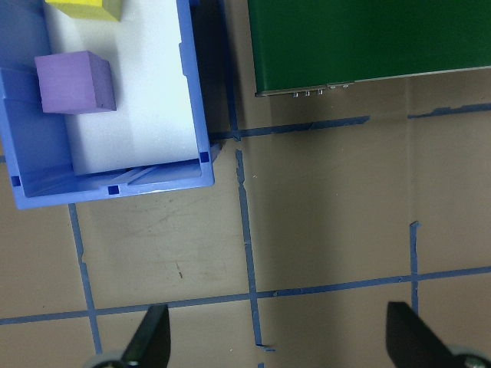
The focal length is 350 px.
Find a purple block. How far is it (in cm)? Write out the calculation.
Position in the image: (75, 81)
Endpoints: (40, 87), (111, 79)
Apparent size = sqrt((111 - 40)^2 + (87 - 79)^2) = 71 px
True size: about 7.8 cm
Distance = focal length * true size / apparent size = 350 * 7.8 / 71 = 38.5 cm
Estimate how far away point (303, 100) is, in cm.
47.4
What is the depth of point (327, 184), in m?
0.493
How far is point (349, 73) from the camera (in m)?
0.404
